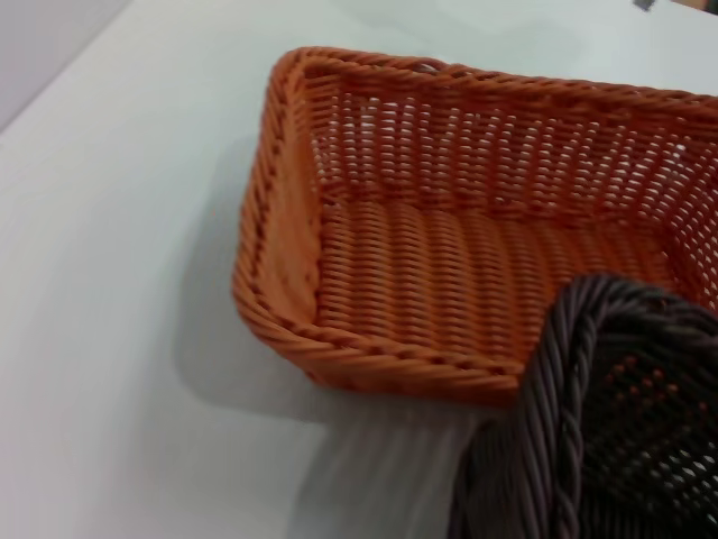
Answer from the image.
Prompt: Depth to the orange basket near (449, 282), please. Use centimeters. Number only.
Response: 42.0

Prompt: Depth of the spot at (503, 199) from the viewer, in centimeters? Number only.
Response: 46.1

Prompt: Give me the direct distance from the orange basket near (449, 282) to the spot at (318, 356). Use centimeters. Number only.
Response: 14.6

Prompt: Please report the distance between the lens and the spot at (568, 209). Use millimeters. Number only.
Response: 464

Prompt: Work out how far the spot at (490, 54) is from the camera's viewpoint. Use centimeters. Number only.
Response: 60.0

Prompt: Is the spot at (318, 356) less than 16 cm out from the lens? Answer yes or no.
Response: No

